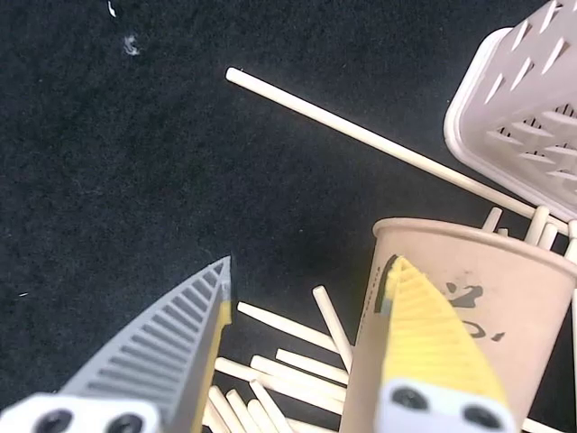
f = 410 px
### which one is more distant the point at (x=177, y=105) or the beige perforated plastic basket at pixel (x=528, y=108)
It's the point at (x=177, y=105).

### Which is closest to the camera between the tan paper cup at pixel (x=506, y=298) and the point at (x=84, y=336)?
The tan paper cup at pixel (x=506, y=298) is in front.

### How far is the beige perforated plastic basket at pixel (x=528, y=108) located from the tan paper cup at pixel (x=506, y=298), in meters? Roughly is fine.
It comes to 0.07 meters.

